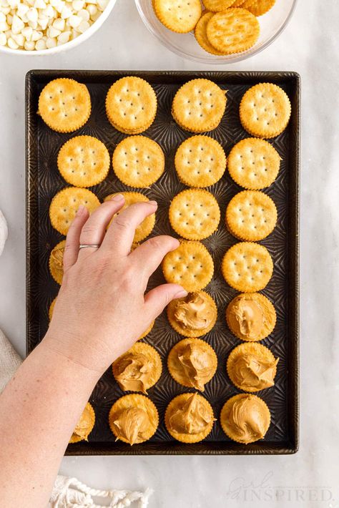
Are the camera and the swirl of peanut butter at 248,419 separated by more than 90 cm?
Nope
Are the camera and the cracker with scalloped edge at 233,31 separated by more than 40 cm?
Yep
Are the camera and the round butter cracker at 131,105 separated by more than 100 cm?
Nope
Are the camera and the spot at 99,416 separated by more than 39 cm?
Yep
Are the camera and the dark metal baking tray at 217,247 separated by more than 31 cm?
Yep
